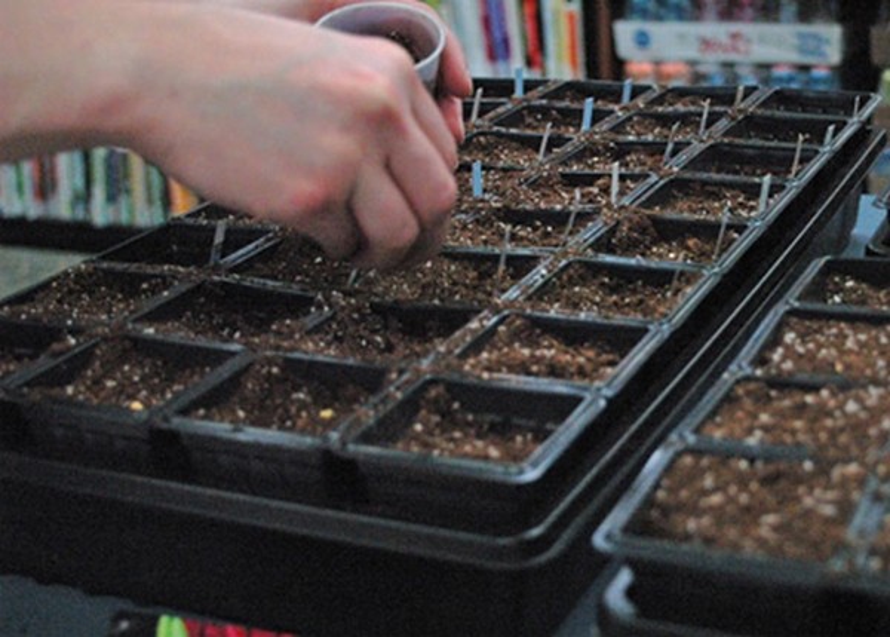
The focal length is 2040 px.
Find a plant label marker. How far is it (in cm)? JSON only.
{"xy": [721, 232], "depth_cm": 111.2}
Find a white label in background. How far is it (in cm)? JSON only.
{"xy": [727, 40], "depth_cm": 204.3}
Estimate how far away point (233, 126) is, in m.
0.88
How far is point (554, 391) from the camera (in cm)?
91.3
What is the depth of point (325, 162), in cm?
88.9
